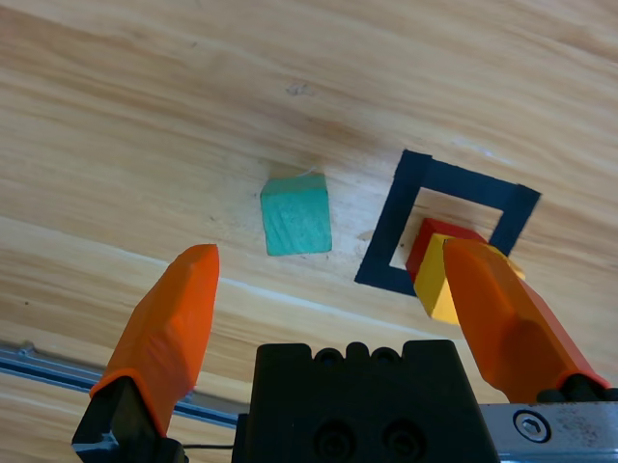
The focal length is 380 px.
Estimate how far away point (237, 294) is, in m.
0.293
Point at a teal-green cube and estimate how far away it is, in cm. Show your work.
Location: (294, 203)
Opposite edges: (262, 218), (329, 212)
Size in pixels = √((329 - 262)² + (218 - 212)²) = 67 px
Physical size ≈ 4.0 cm
Depth = focal length · physical size / size in pixels = 380 · 4.0 / 67 = 22.7 cm
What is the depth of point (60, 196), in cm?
26.8
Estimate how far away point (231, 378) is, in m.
0.321
